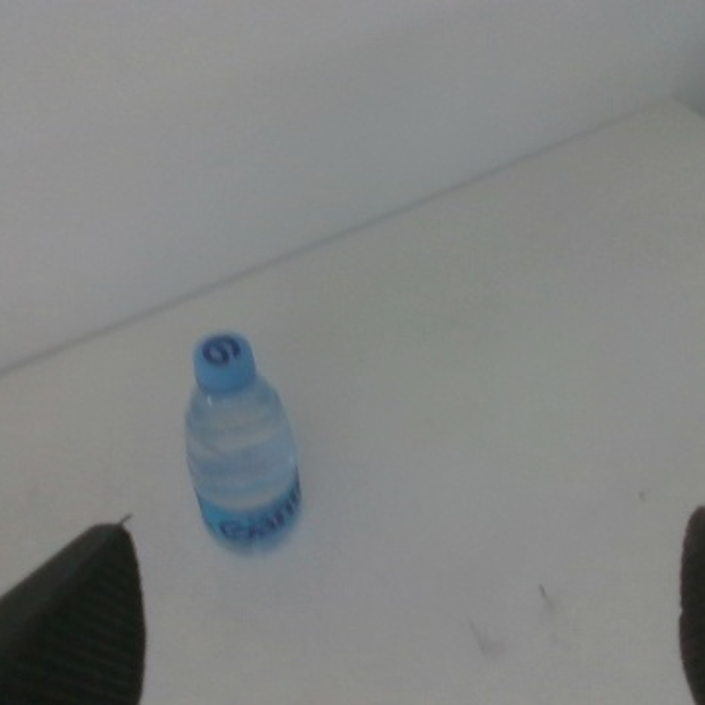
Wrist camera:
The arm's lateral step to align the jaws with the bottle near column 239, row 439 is 80 mm left.
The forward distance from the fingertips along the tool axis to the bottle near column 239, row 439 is 325 mm.
